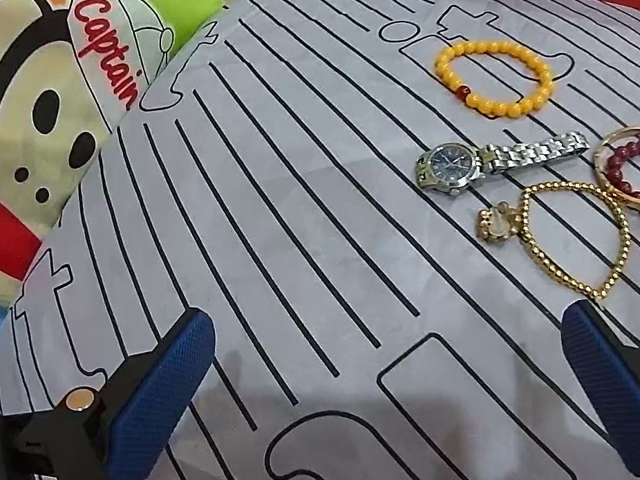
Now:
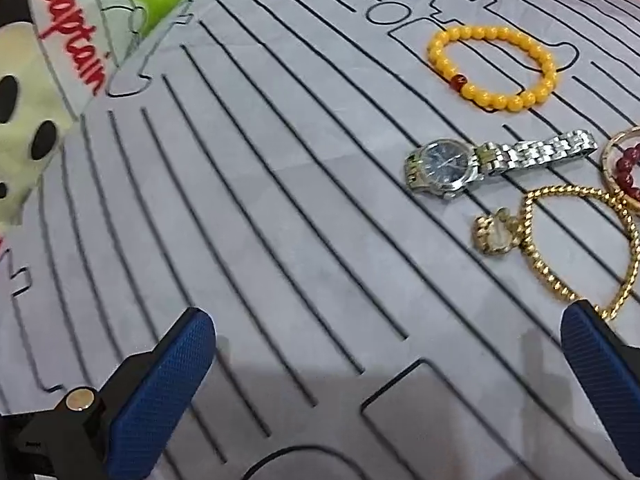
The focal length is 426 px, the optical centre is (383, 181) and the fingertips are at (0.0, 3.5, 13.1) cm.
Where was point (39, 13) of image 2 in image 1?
[76, 33]
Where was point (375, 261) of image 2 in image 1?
[390, 249]
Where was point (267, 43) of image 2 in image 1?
[289, 61]
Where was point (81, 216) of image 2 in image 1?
[120, 218]
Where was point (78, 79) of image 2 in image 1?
[112, 95]
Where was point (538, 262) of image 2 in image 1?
[535, 248]
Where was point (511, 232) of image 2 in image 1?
[509, 221]
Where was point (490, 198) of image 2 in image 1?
[491, 194]
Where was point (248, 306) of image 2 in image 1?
[278, 291]
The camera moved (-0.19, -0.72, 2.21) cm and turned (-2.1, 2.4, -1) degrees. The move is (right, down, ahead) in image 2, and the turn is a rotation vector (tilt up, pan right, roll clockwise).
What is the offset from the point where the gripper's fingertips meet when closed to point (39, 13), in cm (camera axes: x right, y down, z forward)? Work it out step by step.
Match in image 1: (76, 33)
Lens distortion: too large to triangulate
Depth by eye ≈ 16.6 cm
Right of the camera ≈ -19.3 cm
Down from the camera ≈ -9.4 cm
From the fingertips = (right, down, depth) − fingertips = (-19.3, -9.4, 16.6) − (0.0, 3.5, 13.1) = (-19.3, -12.9, 3.5) cm
Between the fingers? no
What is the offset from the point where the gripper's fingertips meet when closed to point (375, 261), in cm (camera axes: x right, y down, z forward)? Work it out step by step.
Match in image 1: (390, 249)
Lens distortion: small
With the camera's turn undone = (390, 249) rotated by (2.1, -2.4, 1) degrees = (371, 233)
Parallax in y = 233 − 261 = -28 px
Pixels from centre = 233 − 181 = 52 px
Depth = (focal length × move down − pixels from centre × move ahead) / parallax = (426 × (-0.72) − 52 × 2.21) / (-28) = (-306.72 − 114.92) / (-28) = -421.64 / (-28) = 15.1 cm
Right of the camera = (x − centre x) × depth / focal length = (375 − 383) × 15.1 / 426 = -0.3 cm
Down from the camera = (y − centre y) × depth / focal length = (261 − 181) × 15.1 / 426 = 2.8 cm
From the fingertips = (right, down, depth) − fingertips = (-0.3, 2.8, 15.1) − (0.0, 3.5, 13.1) = (-0.3, -0.7, 2.0) cm
Between the fingers? no
